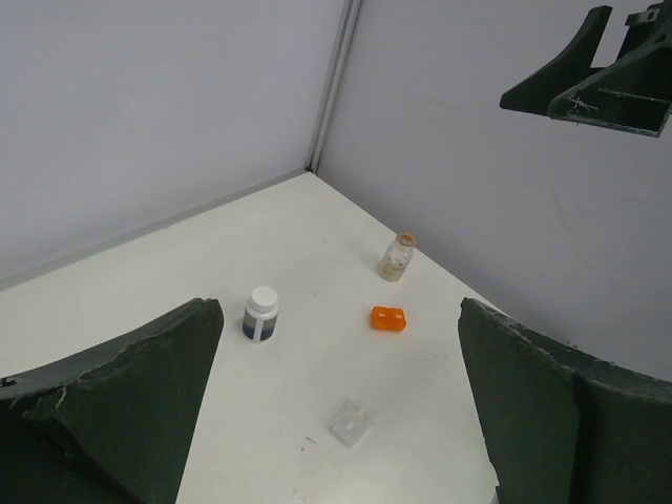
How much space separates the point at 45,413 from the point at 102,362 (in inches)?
0.87

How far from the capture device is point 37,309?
1.963 feet

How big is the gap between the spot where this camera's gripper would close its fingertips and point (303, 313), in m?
0.574

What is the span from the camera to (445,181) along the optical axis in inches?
34.19

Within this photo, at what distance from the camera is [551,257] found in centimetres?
79.4

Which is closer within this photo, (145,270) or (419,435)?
(419,435)

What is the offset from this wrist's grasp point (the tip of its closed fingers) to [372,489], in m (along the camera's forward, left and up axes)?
(0.385, -0.047, -0.288)

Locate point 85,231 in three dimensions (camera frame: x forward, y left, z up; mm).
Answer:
(681, 419, 41)

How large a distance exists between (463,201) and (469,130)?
0.144m

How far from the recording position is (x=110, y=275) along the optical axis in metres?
0.671

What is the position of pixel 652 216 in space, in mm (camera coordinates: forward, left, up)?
(664, -516, 64)

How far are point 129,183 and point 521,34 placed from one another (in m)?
0.702

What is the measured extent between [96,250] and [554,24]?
839 mm

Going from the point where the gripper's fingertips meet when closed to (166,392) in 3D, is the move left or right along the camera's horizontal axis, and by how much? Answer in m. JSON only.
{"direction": "left", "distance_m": 0.045}

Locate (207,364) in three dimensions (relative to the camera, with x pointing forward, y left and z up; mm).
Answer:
(139, 44, -37)

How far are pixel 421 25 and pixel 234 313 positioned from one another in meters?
0.630

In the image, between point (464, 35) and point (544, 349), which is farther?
point (464, 35)

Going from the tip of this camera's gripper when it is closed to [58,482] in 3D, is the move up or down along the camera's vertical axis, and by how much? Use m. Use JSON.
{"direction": "down", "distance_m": 0.021}

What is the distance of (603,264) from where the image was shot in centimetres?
74.1

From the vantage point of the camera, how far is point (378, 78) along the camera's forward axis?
0.870m

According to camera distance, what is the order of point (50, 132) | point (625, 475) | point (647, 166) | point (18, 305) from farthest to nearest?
point (647, 166) → point (18, 305) → point (50, 132) → point (625, 475)

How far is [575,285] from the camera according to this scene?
0.787 m

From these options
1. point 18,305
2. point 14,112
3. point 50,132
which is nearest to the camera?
point 14,112

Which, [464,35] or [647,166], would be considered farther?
[464,35]

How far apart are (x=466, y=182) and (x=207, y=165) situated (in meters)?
0.521

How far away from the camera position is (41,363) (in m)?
0.545

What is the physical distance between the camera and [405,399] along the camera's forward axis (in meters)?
0.644
